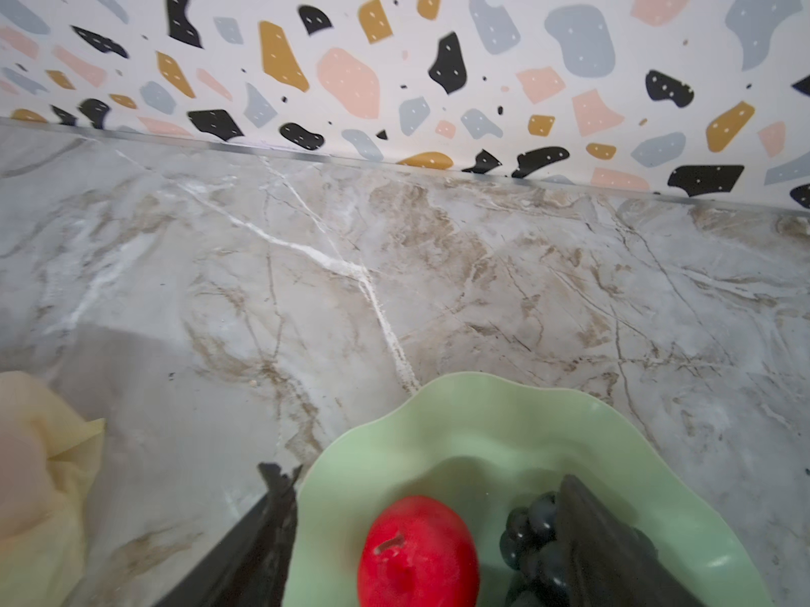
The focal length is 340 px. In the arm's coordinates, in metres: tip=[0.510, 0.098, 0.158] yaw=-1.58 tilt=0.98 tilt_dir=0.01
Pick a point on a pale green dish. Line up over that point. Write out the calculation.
Pale green dish: at (484, 441)
Spot straight below the gripper: (436, 501)
Offset right in the picture ≈ 0.028 m
Offset up in the picture ≈ 0.028 m
Picture right, in the arm's axes = (cos(yaw), sin(yaw)) = (cos(-1.58), sin(-1.58)) = (-0.009, -1.000)
Picture up, in the arm's axes = (-sin(yaw), cos(yaw)) = (1.000, -0.009)
Move = offset right × picture right + offset up × picture up = 0.028 × (-0.009, -1.000) + 0.028 × (1.000, -0.009) = (0.028, -0.028) m
New position = tip + move = (0.510, 0.098) + (0.028, -0.028) = (0.538, 0.070) m
Distance to move = √(0.028² + (-0.028)²) = 0.040 m
Lined up before moving (within 0.02 m)? 0.040 ≥ 0.02, so no
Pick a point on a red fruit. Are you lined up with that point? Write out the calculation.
Red fruit: at (420, 565)
Spot straight below the gripper: (436, 501)
Offset right in the picture ≈ -0.007 m
Offset up in the picture ≈ -0.024 m
Picture right, in the arm's axes = (cos(yaw), sin(yaw)) = (cos(-1.58), sin(-1.58)) = (-0.009, -1.000)
Picture up, in the arm's axes = (-sin(yaw), cos(yaw)) = (1.000, -0.009)
Move = offset right × picture right + offset up × picture up = -0.007 × (-0.009, -1.000) + (-0.024) × (1.000, -0.009) = (-0.024, 0.007) m
New position = tip + move = (0.510, 0.098) + (-0.024, 0.007) = (0.486, 0.105) m
Distance to move = √((-0.024)² + 0.007²) = 0.025 m
Lined up (within 0.02 m)? 0.025 ≥ 0.02, so no
